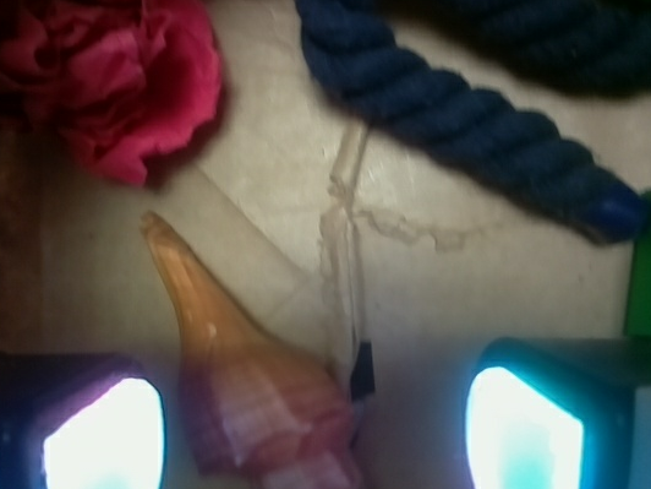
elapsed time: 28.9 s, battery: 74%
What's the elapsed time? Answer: 28.9 s
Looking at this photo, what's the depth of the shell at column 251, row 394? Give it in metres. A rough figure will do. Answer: 0.07 m or so.
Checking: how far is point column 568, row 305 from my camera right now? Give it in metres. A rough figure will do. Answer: Point column 568, row 305 sits about 0.10 m away.
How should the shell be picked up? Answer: Grip it gently around its wider body, avoiding pressure on the thin, pointed end.
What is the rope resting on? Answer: The rope is resting on a pale, worn surface with a torn seam.
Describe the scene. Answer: A spiral seashell with an orange tip lies on a worn, pale surface with a torn seam. A crinkled pinkish-red flower-like object is at the upper left, and a thick dark blue rope runs across the upper right. Two dark gripper fingertips with bright, glowing faces show at the bottom corners.
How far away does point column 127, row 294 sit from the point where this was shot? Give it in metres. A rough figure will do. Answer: I'd estimate 0.11 m.
